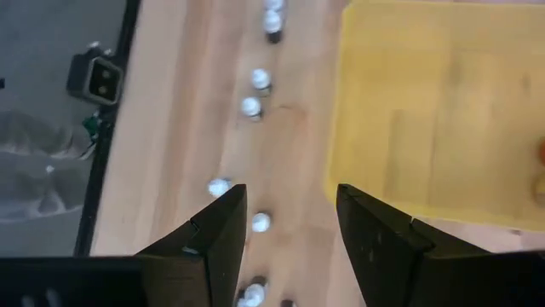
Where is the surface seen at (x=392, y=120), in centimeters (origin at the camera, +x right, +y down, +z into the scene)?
(13.1, -3.4, 29.6)

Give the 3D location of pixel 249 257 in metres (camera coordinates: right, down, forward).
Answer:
(-0.023, 0.113, 0.299)

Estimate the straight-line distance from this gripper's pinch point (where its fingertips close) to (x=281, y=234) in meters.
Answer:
0.201

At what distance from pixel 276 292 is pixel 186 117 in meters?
0.219

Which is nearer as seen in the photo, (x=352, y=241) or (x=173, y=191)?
(x=352, y=241)

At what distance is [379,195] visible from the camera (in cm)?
28.9

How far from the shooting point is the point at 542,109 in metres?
0.277

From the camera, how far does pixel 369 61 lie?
307mm

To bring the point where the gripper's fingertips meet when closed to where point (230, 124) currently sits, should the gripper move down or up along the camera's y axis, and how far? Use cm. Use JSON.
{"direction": "up", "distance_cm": 5.1}

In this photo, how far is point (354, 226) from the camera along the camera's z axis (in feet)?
0.306

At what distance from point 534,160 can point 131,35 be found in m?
0.472

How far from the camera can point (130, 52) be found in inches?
13.60

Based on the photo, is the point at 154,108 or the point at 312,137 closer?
the point at 312,137

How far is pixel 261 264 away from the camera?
0.973ft

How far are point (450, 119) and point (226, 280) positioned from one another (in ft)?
0.989

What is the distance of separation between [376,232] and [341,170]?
0.730ft

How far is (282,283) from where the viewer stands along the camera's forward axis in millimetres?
291

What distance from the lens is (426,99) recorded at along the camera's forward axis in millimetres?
294

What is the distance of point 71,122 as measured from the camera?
36.3 cm

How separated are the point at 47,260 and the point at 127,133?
1.097 feet

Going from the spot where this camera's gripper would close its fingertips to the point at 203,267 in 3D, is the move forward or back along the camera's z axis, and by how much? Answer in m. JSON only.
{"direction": "back", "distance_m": 0.053}

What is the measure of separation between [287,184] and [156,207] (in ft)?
0.504

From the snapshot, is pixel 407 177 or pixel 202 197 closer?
pixel 407 177

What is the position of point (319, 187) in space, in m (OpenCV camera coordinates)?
(0.053, 0.037, 0.298)

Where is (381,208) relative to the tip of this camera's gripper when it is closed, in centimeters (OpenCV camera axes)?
(2.3, -0.1, -2.5)
